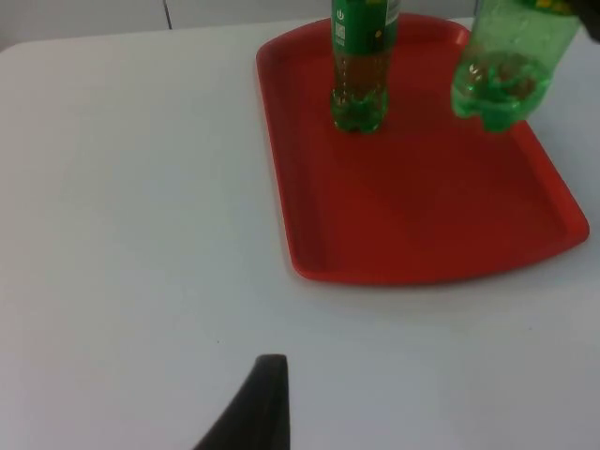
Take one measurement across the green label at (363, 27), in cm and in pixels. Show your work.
True size ≈ 5.6 cm
Opposite edges: (332, 27), (397, 27)
Size in the image = 397 − 332 = 65 px
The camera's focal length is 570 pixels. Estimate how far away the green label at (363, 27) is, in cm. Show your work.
Depth = focal length × true size / size in the image = 570 × 5.6 / 65 = 49.1 cm
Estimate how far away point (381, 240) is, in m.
0.498
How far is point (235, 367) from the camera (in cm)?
42.7
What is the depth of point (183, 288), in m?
0.473
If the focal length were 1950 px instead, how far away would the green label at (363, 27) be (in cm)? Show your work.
Depth = focal length × true size / size in the image = 1950 × 5.6 / 65 = 168.0 cm
